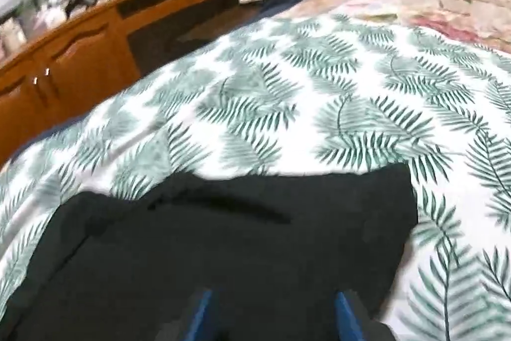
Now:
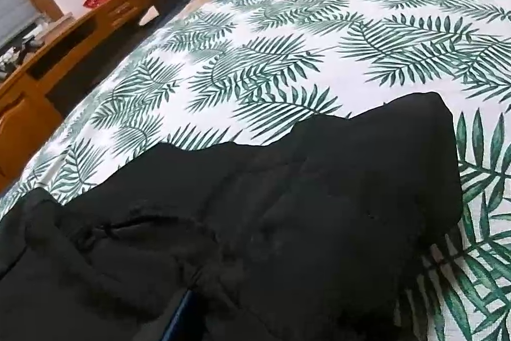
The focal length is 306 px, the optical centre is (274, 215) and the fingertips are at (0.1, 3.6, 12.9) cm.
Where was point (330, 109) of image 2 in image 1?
[454, 234]
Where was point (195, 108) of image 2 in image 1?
[321, 158]
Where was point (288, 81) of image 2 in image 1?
[419, 176]
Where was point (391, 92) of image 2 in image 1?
[502, 239]
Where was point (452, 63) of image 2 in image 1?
out of view
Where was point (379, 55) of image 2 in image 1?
[499, 187]
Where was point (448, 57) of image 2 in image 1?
out of view
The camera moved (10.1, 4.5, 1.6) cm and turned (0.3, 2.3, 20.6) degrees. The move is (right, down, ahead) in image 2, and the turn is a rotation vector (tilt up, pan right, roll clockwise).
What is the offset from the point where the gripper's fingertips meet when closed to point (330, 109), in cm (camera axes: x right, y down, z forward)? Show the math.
Same point in image 1: (454, 234)
Lens distortion: too large to triangulate
Depth: about 22.8 cm
Right of the camera: about 4.5 cm
Down from the camera: about -8.4 cm
From the fingertips = (right, down, depth) - fingertips = (4.5, -8.4, 22.8) - (0.1, 3.6, 12.9) = (4.4, -12.0, 9.9) cm
Between the fingers? no
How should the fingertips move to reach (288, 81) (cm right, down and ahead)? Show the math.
Same point in image 1: (419, 176)
Lens distortion: too large to triangulate
Depth: about 27.9 cm
Right of the camera: about 1.4 cm
Down from the camera: about -13.2 cm
From the fingertips = (right, down, depth) - fingertips = (1.4, -13.2, 27.9) - (0.1, 3.6, 12.9) = (1.3, -16.8, 15.0) cm
Between the fingers? no
